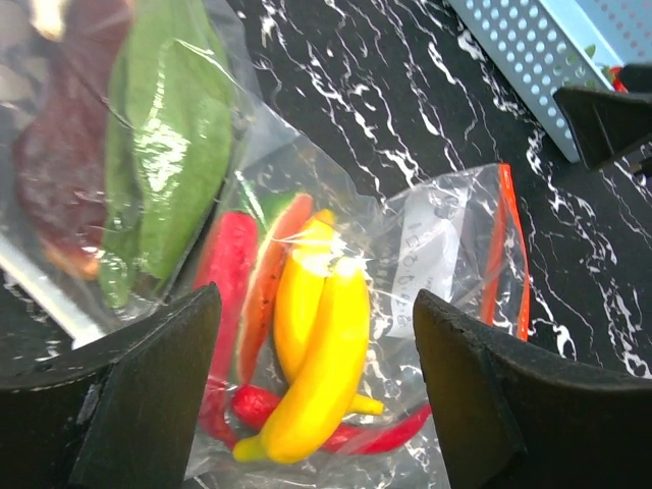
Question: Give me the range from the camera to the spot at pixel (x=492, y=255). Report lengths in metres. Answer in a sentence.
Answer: Seen from the camera, the spot at pixel (x=492, y=255) lies at a depth of 0.340 m.

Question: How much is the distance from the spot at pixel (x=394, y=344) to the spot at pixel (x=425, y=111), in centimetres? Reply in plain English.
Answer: Straight-line distance, the spot at pixel (x=394, y=344) to the spot at pixel (x=425, y=111): 23.5 cm.

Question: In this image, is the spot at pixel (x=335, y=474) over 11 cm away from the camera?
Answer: Yep.

